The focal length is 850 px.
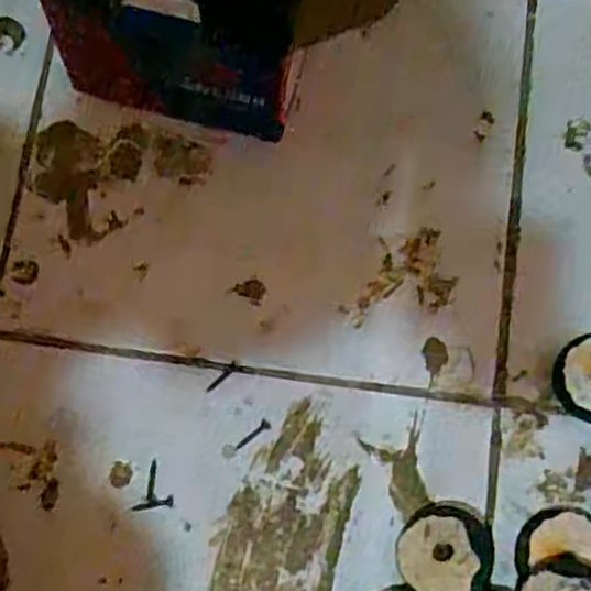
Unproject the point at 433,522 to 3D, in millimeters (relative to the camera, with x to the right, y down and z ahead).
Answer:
(74, 123, 455)

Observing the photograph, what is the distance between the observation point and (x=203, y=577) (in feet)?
1.514

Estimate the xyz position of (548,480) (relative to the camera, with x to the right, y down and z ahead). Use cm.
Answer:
(14.2, 10.4, 47.6)

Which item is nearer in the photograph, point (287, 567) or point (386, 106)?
point (287, 567)

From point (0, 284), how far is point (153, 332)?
0.098 meters

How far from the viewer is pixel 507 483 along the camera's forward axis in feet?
1.563

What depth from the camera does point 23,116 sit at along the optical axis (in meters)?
0.550

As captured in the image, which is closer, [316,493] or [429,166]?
[316,493]

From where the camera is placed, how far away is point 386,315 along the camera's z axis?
508mm

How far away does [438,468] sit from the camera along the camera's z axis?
47.9 cm

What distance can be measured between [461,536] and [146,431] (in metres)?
0.185

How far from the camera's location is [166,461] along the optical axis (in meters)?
0.478

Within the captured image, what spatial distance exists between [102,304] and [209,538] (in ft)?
0.509

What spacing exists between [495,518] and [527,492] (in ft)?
0.078

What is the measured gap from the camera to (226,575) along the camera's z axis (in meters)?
0.463

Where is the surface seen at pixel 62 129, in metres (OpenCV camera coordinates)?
(-0.148, -0.105, 0.542)

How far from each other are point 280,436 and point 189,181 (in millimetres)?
170

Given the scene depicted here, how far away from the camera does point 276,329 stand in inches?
19.77

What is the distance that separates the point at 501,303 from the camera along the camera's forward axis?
510 mm

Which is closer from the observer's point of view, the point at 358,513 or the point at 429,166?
the point at 358,513

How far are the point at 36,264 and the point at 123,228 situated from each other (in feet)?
0.191
